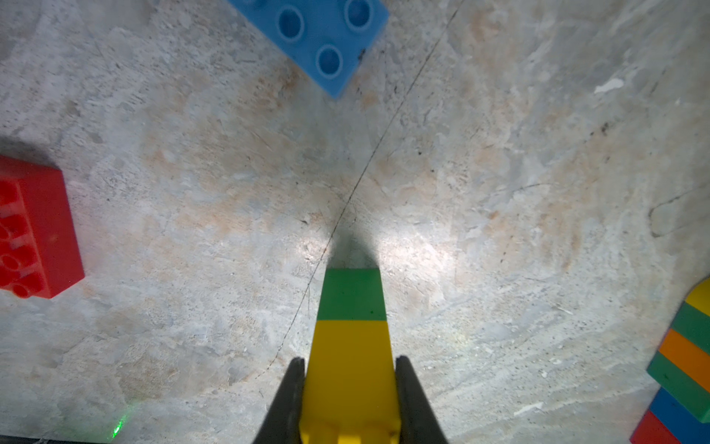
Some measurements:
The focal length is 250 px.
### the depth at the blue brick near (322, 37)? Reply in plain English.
In this image, the depth of the blue brick near (322, 37) is roughly 9 centimetres.

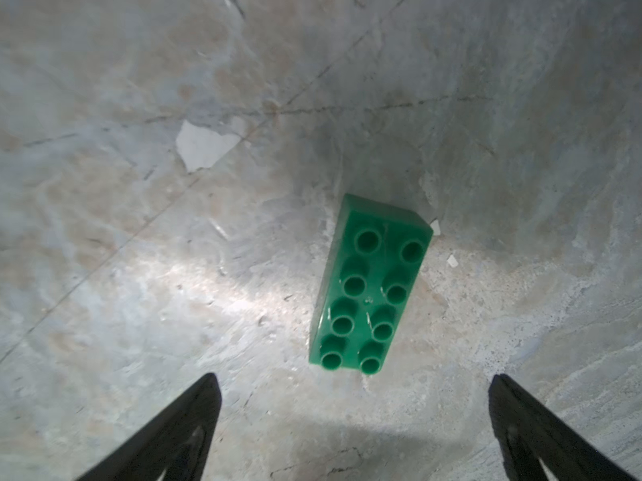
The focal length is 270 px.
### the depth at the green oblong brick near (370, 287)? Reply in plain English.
In this image, the depth of the green oblong brick near (370, 287) is roughly 10 centimetres.

